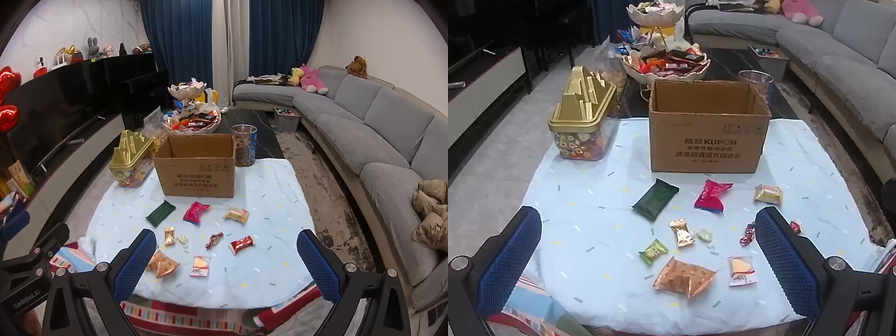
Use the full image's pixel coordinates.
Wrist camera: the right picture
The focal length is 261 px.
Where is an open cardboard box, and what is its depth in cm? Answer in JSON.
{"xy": [708, 127], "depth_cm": 47.2}
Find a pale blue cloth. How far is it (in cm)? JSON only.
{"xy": [583, 228], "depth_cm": 44.1}
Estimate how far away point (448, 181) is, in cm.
107.9
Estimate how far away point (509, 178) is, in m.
1.133
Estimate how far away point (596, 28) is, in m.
2.708
